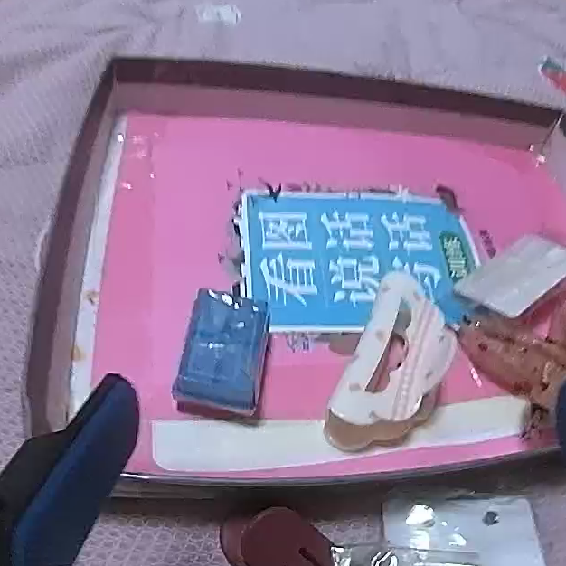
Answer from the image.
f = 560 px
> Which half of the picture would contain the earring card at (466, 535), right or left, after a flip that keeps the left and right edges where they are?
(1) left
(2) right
(2)
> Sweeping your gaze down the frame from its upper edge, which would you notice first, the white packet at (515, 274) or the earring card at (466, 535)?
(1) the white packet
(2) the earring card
(1)
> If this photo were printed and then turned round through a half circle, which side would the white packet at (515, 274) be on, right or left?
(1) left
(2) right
(1)
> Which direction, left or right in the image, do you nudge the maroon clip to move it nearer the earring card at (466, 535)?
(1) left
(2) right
(2)
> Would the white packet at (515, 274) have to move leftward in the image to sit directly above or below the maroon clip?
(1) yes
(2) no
(1)
